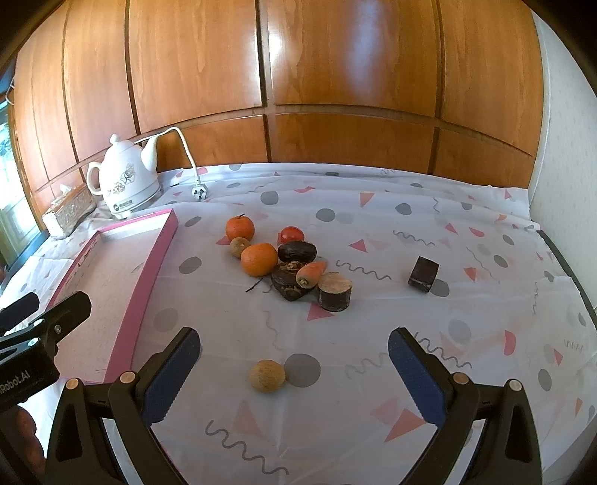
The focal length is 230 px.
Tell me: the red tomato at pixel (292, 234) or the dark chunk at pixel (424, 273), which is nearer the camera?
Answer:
the dark chunk
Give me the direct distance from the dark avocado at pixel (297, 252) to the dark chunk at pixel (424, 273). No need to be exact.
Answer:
14 centimetres
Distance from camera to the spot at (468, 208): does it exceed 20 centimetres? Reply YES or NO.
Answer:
YES
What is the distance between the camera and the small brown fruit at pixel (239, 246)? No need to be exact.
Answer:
27 centimetres
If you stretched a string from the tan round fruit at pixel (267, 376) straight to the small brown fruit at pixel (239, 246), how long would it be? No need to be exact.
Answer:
16 centimetres
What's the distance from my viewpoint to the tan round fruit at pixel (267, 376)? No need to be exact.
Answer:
15 centimetres
